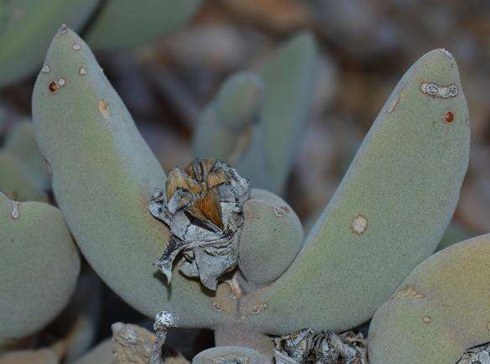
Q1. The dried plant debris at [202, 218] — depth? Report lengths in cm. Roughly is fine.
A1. 16

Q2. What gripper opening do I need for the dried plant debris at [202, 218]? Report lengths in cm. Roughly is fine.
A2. 1

